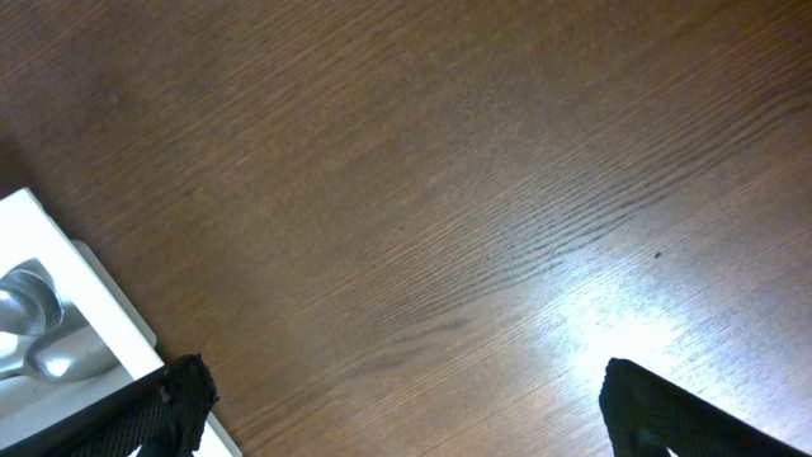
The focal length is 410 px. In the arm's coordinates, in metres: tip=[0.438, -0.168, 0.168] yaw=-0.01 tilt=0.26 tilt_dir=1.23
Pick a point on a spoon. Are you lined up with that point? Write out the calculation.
Spoon: pixel (69, 356)
Spot straight below the gripper: (380, 233)
Gap right in the picture ~ -0.190 m
Gap up in the picture ~ -0.072 m
Picture right, in the arm's axes = (cos(yaw), sin(yaw)) = (cos(-0.01), sin(-0.01)) = (1.000, -0.010)
Picture up, in the arm's axes = (-sin(yaw), cos(yaw)) = (0.010, 1.000)
Move = gap right * picture right + gap up * picture up = -0.190 * (1.000, -0.010) + (-0.072) * (0.010, 1.000) = (-0.191, -0.070) m
Goal = tip + move = (0.438, -0.168) + (-0.191, -0.070) = (0.247, -0.238) m
Length of the move = sqrt((-0.191)**2 + (-0.070)**2) = 0.203 m
Lined up (within 0.02 m)? 0.203 >= 0.02, so no
